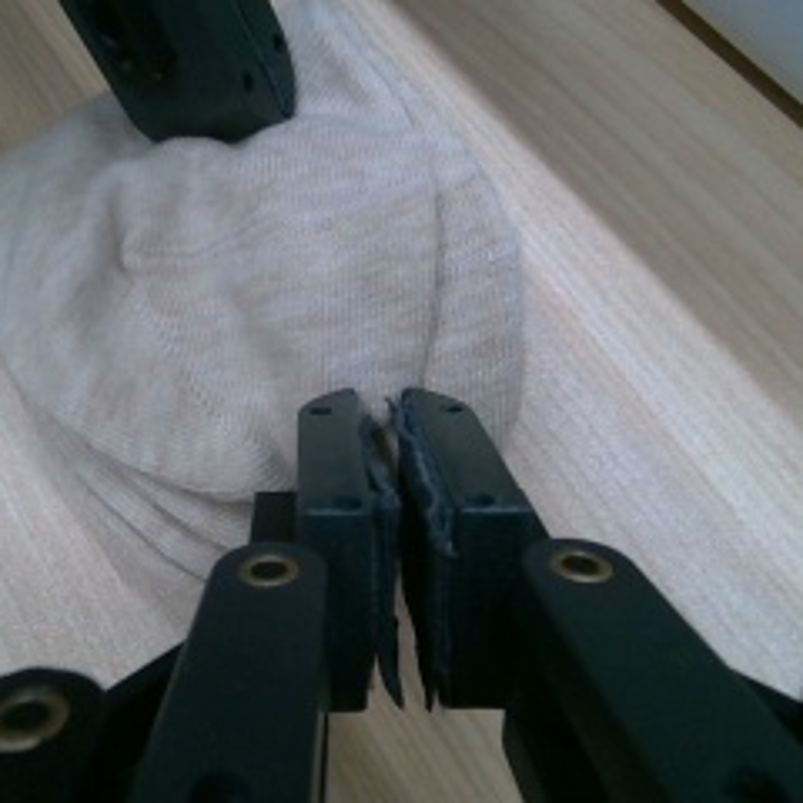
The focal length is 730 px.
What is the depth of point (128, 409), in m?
0.10
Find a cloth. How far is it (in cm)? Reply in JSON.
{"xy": [205, 279], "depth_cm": 9.9}
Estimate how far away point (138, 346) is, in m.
0.10
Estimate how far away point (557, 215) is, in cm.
13.4
